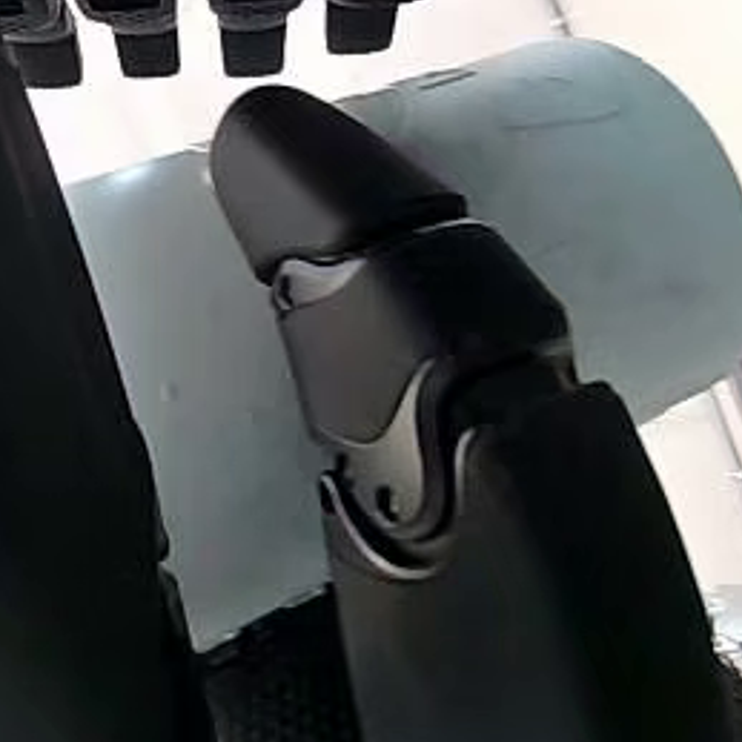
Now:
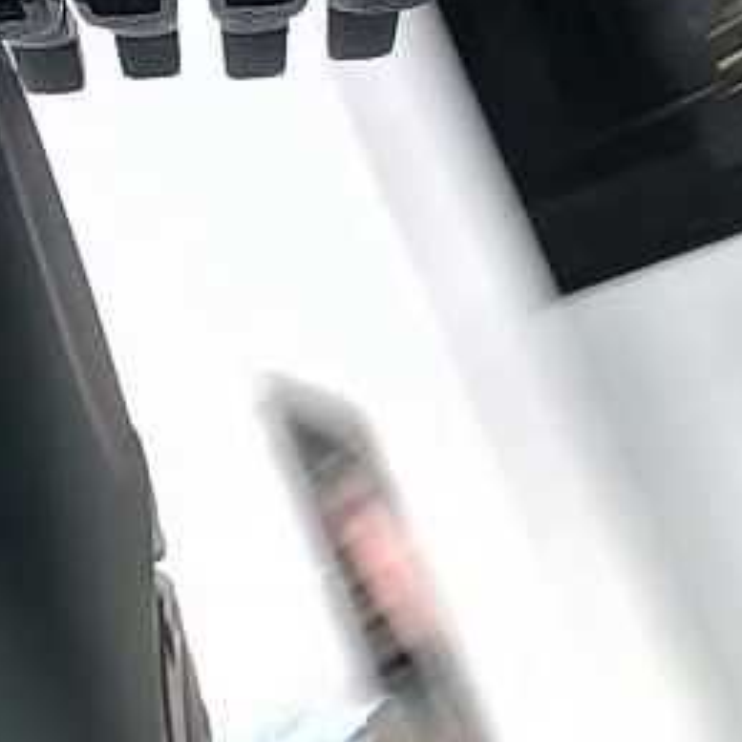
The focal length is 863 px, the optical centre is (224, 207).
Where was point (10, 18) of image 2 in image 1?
on the gripper
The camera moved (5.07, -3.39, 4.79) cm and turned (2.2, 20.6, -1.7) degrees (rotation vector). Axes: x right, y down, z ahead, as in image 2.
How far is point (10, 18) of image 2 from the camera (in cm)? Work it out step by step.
Same point in image 1: it moves with the camera, so can't triangulate
Estimated depth ≈ 11.8 cm
